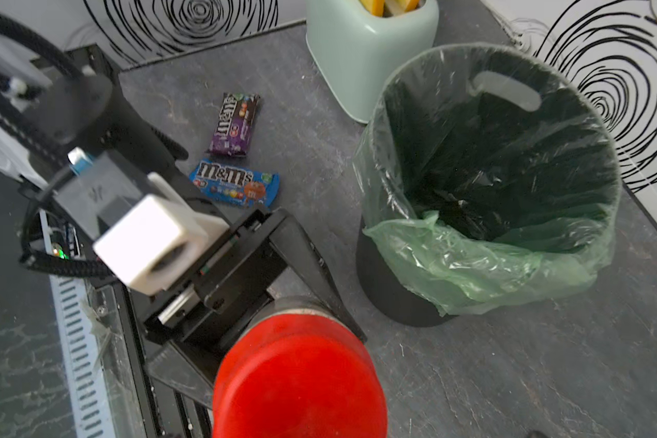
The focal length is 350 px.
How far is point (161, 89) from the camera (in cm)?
57.8
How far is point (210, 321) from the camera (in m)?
0.22
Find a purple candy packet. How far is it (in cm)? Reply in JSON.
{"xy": [232, 136], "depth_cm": 53.3}
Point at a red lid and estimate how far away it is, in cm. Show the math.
Location: (297, 391)
Endpoints: (213, 417), (386, 417)
Size in the image = 386 − 213 = 173 px
Physical size ≈ 6.2 cm
Depth = focal length × physical size / size in the image = 350 × 6.2 / 173 = 12.5 cm
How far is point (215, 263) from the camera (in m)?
0.21
